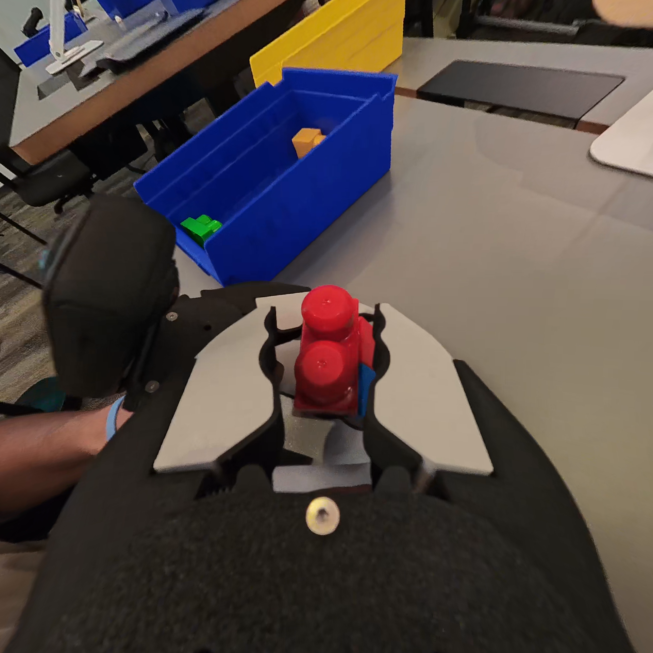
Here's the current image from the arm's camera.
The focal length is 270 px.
the spot at pixel 232,253 range from camera: 28.1 cm
camera range to the blue bin at 282,219: 30.2 cm
the spot at pixel 269,137 z distance from camera: 43.6 cm
the spot at pixel 202,203 depth estimate: 42.1 cm
the spot at pixel 161,373 camera distance: 14.2 cm
the spot at pixel 231,7 distance to camera: 48.5 cm
lens-to-spot at pixel 315,474 distance: 22.8 cm
